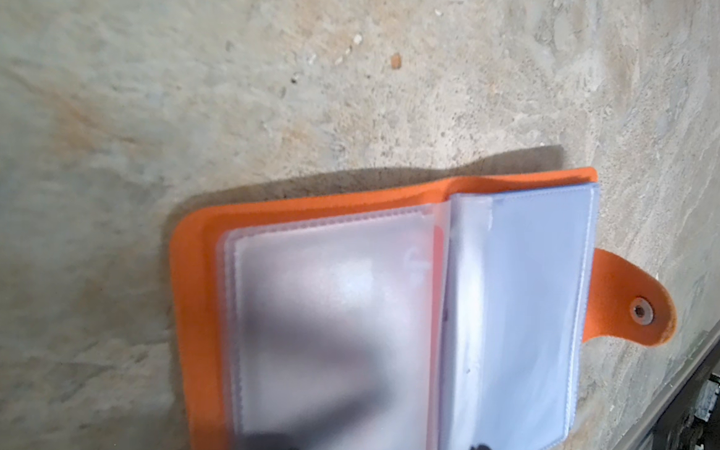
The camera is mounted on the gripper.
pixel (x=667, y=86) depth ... 21.8 cm
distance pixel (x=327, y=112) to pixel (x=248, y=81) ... 1.9 cm
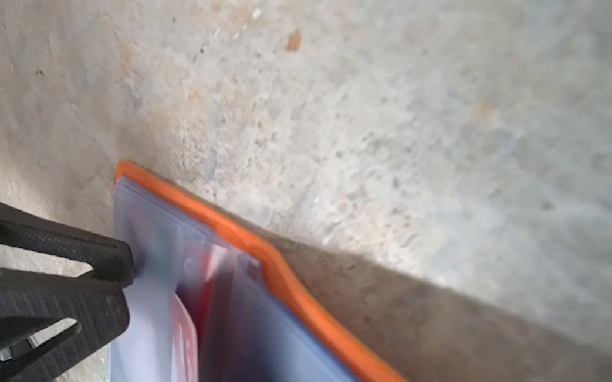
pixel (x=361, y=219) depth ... 8.8 cm
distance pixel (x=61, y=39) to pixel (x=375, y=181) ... 14.5 cm
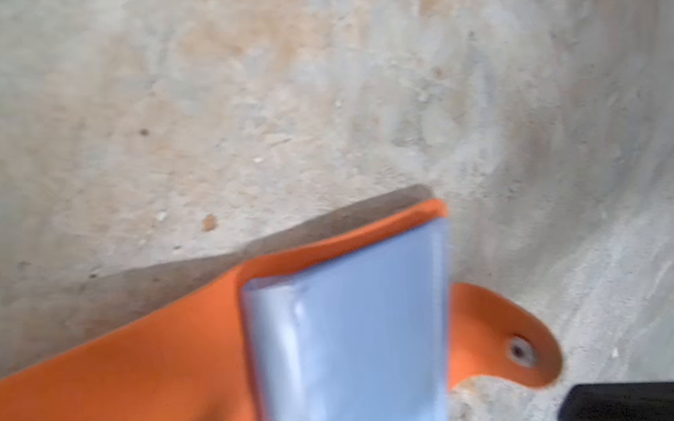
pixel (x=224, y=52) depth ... 10.1 cm
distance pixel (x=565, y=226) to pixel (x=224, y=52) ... 17.1 cm
